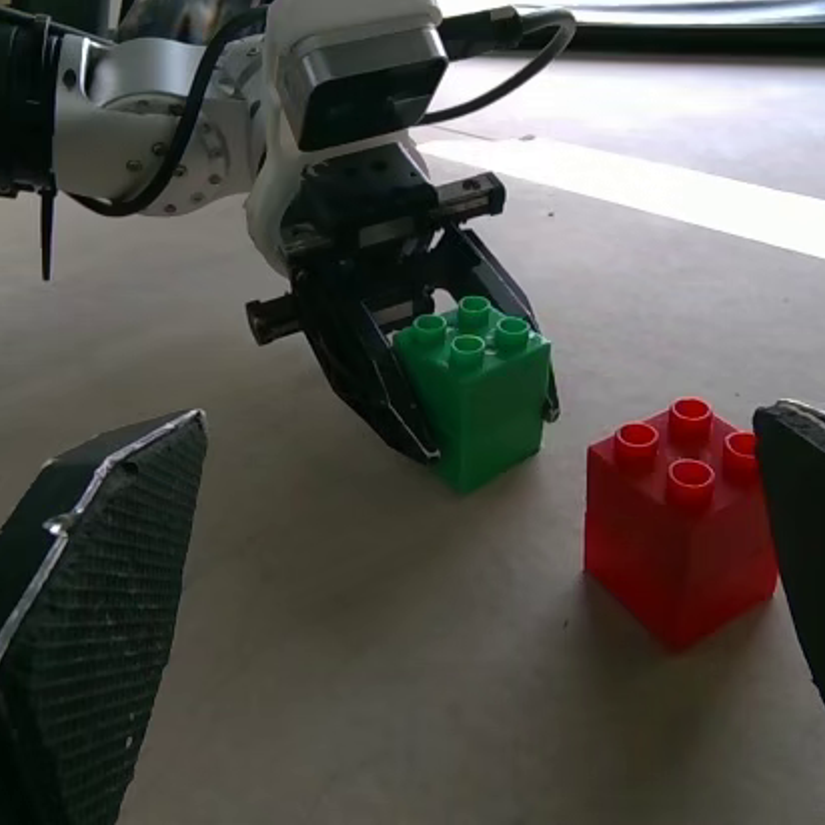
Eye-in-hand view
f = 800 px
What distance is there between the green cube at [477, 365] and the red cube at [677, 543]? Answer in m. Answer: Around 0.072 meters, point to point.
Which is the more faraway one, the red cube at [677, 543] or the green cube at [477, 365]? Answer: The green cube is the farther one.
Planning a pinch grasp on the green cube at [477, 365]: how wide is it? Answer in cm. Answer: 3.6 centimeters
